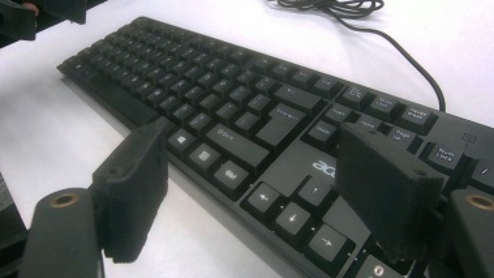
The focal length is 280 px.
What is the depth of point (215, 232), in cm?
16.5
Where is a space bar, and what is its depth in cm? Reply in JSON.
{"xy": [137, 114], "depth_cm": 23.0}
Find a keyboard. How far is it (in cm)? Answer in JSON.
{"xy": [252, 110], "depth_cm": 20.3}
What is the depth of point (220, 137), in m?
0.190
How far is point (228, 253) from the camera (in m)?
0.155
